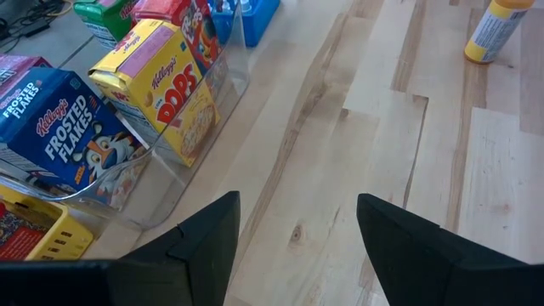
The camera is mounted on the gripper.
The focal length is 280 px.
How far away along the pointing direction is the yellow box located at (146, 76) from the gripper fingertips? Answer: 11.9 centimeters.
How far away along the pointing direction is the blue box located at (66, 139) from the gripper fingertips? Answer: 10.7 centimeters.
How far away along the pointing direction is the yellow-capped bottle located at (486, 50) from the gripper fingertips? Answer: 23.6 centimeters.
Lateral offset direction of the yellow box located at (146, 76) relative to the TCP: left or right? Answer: Left.
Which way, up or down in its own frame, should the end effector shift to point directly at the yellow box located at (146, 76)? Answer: Up.
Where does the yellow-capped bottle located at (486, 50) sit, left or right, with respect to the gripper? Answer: Right.
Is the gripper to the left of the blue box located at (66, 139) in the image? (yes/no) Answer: No.
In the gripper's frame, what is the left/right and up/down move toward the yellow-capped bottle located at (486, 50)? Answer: Right by 23.0 centimeters, up by 6.2 centimeters.
